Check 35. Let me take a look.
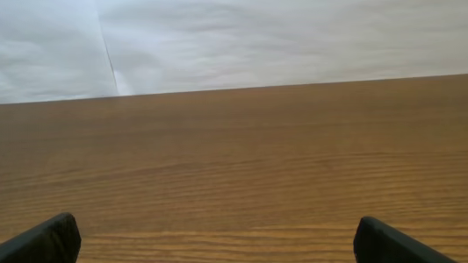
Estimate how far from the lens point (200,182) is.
37.8 cm.

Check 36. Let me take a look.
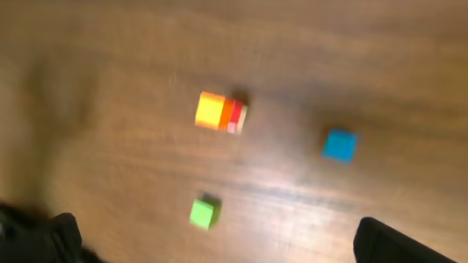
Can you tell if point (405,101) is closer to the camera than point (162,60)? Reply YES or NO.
YES.

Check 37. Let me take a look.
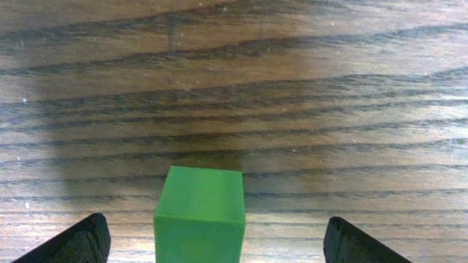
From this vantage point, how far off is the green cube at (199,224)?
7.8 cm.

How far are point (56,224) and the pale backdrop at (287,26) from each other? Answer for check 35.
57.1 cm.

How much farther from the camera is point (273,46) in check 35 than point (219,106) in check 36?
32.1 cm.

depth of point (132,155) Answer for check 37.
9.9 cm.

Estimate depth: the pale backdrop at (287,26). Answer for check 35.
58.0 cm.

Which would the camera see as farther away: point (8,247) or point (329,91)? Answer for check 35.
Point (329,91).

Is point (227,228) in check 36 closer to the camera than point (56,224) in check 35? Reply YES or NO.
NO.

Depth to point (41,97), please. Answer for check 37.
9.0 cm.

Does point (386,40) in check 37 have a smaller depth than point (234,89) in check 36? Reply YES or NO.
YES.

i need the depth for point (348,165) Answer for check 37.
10.3 cm.

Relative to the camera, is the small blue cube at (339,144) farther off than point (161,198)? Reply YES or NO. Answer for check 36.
NO.

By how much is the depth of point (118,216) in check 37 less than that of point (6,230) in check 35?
20.2 cm.

